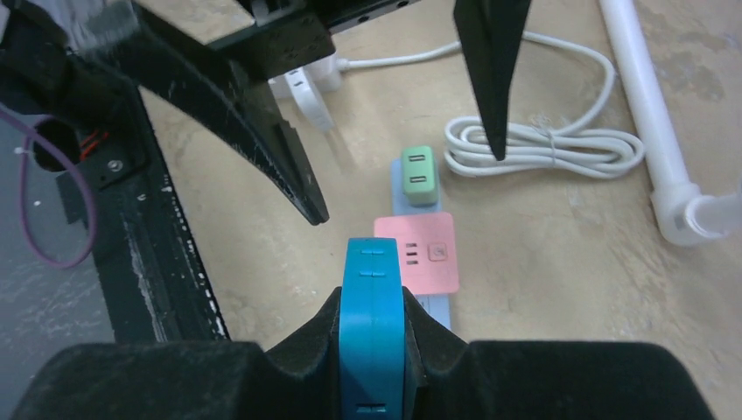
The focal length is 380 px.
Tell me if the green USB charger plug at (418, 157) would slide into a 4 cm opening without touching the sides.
yes

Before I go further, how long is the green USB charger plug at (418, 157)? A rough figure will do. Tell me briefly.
Probably 5 cm.

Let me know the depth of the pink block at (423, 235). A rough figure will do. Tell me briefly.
It's roughly 28 cm from the lens.

